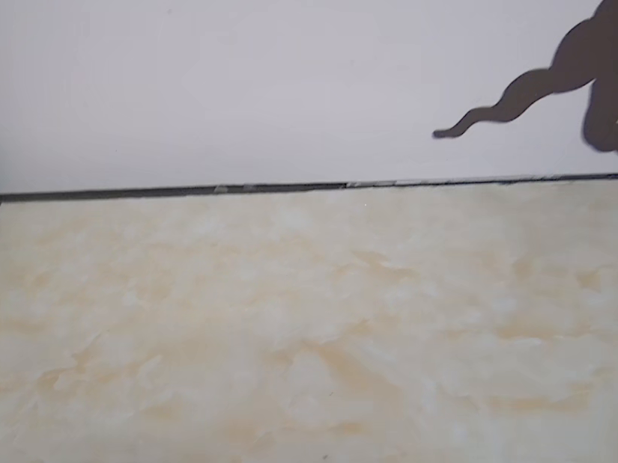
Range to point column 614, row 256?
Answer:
About 40.0 cm from the camera.
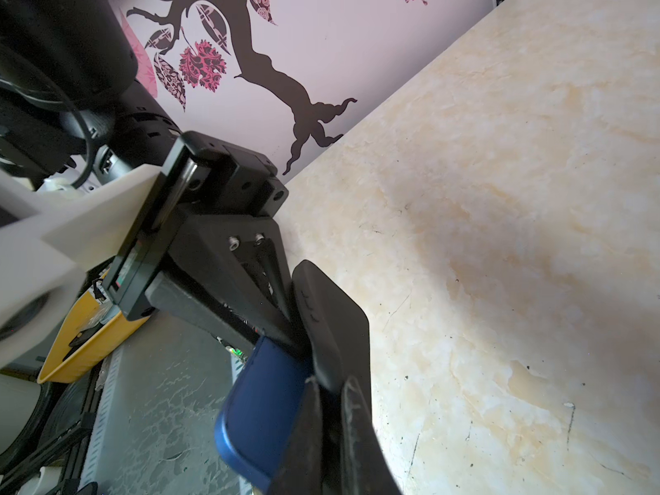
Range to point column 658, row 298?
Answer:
About 24.6 cm from the camera.
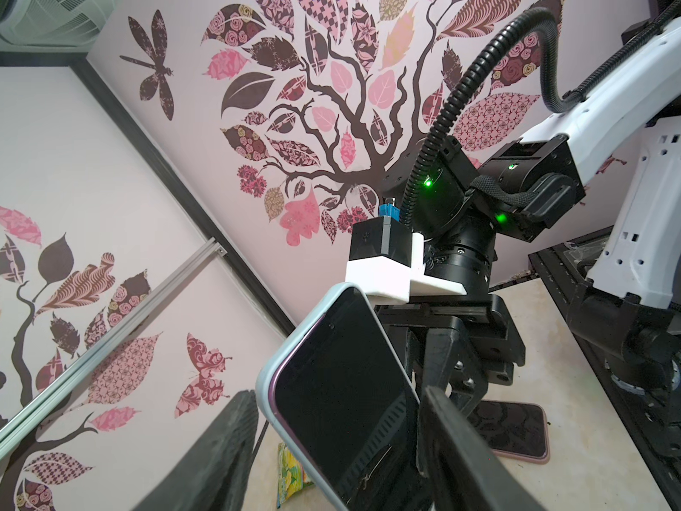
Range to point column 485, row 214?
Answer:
About 26.2 cm from the camera.
